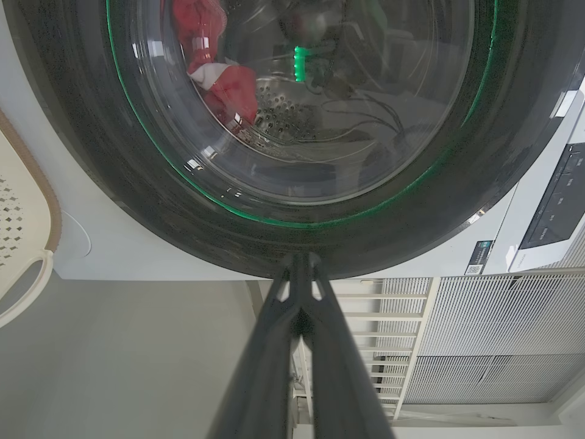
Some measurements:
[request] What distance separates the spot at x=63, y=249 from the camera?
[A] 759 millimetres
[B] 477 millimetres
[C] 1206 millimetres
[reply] [B]
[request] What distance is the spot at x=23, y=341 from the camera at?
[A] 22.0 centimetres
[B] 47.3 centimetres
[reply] [B]
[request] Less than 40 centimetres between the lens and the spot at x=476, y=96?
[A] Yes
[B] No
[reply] [A]
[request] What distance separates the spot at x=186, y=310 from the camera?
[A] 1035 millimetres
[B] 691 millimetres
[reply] [A]
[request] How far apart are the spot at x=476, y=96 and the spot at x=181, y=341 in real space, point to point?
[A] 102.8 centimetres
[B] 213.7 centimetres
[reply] [A]
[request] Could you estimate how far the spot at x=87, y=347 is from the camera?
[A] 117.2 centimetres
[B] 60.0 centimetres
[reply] [B]
